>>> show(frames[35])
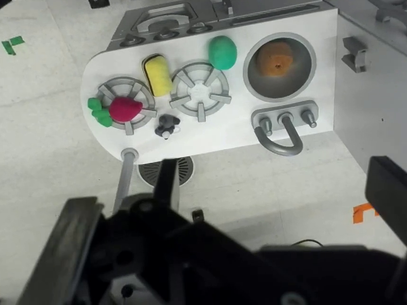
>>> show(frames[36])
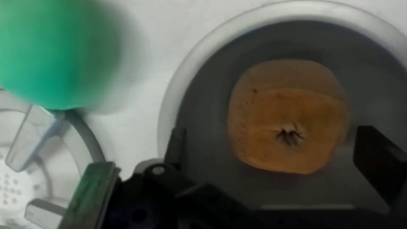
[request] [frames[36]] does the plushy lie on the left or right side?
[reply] right
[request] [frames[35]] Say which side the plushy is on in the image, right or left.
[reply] right
